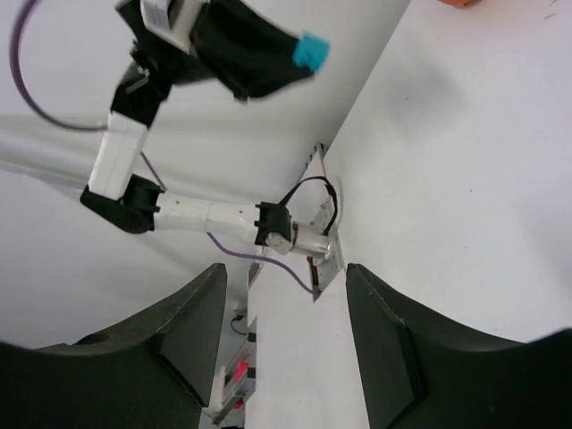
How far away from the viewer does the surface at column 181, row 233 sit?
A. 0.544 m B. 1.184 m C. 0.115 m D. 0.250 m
B
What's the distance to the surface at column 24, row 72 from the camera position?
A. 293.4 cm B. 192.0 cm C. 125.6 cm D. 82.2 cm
D
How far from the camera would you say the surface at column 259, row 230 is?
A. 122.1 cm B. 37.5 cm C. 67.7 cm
C
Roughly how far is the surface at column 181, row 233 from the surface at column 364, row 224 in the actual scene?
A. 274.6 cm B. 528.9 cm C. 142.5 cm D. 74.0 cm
D
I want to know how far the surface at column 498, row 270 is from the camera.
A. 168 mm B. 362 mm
B
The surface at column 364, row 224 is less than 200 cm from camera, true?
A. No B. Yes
B
